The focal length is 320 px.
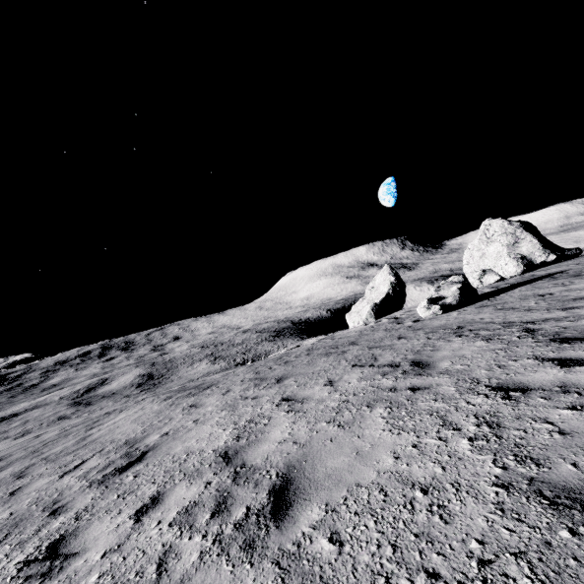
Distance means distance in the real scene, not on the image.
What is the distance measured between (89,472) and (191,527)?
4.38 metres

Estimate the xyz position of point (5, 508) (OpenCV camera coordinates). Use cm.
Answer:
(-507, 386, 550)

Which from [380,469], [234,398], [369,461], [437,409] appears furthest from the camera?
[234,398]

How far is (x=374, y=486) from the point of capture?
9.41 ft

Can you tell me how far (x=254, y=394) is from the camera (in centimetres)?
817

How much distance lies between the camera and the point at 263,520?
2892 mm

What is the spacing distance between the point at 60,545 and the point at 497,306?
40.2 ft

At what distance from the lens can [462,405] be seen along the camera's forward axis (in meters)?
3.97

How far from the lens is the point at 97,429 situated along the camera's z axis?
10.7 metres

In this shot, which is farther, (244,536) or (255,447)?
(255,447)

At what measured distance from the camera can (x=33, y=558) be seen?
138 inches

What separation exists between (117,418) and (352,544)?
1242 cm

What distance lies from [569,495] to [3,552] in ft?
20.0

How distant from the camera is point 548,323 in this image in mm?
6576

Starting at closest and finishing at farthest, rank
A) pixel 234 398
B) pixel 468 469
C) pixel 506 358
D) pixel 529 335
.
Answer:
pixel 468 469 → pixel 506 358 → pixel 529 335 → pixel 234 398

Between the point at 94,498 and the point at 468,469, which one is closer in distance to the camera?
the point at 468,469

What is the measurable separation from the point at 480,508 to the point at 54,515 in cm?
563

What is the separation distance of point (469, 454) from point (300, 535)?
1.70m

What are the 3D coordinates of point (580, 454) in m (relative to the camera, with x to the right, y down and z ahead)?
(2.29, 1.30, 2.48)

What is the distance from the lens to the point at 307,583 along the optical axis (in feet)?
6.83

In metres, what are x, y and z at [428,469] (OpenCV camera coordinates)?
(1.27, 1.65, 2.88)

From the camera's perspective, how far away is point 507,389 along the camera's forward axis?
402 cm

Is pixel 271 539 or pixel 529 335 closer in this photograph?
pixel 271 539
